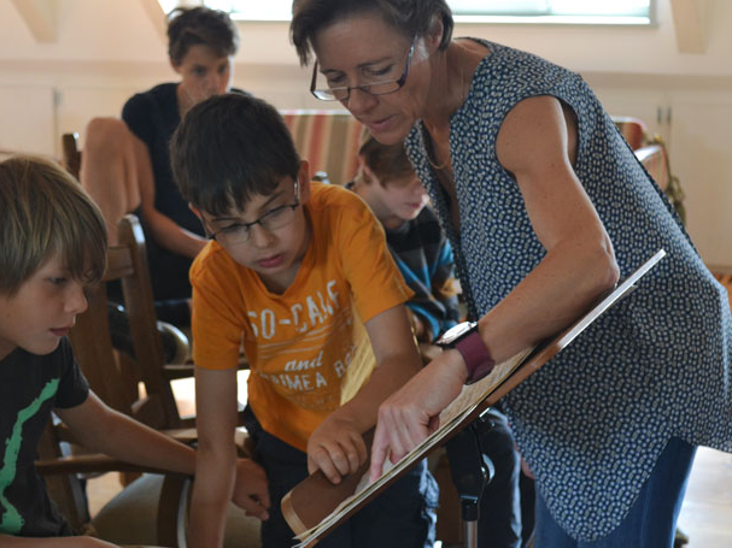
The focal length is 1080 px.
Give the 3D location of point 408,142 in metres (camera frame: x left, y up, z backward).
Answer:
(-0.06, 0.19, -1.58)

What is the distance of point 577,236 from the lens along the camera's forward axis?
111 centimetres

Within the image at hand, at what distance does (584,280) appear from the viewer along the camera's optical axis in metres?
1.09

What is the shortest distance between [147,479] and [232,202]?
0.77m

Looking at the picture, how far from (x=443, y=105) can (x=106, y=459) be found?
83 cm

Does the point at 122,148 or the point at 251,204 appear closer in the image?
the point at 251,204

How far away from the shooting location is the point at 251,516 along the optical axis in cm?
178

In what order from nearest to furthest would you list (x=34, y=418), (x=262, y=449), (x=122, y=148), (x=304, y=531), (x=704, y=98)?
(x=304, y=531), (x=34, y=418), (x=262, y=449), (x=122, y=148), (x=704, y=98)

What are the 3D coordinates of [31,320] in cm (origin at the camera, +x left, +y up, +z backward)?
(44, -6, -142)

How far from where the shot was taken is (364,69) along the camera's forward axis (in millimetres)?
1342

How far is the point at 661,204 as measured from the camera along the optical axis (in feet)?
4.66

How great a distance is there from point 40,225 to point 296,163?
0.41m

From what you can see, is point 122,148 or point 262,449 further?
point 122,148

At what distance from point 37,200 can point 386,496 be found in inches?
28.2

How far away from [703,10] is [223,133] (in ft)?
15.7

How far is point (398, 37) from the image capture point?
132 cm

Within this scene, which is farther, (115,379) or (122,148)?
(122,148)

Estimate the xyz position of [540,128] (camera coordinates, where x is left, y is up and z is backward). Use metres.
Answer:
(-0.20, 0.16, -1.22)

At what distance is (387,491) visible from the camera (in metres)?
1.73

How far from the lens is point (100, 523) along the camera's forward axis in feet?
6.46

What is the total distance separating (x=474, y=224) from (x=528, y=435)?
31cm

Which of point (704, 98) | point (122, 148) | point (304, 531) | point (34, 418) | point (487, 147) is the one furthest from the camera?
point (704, 98)

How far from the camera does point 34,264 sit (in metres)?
1.41
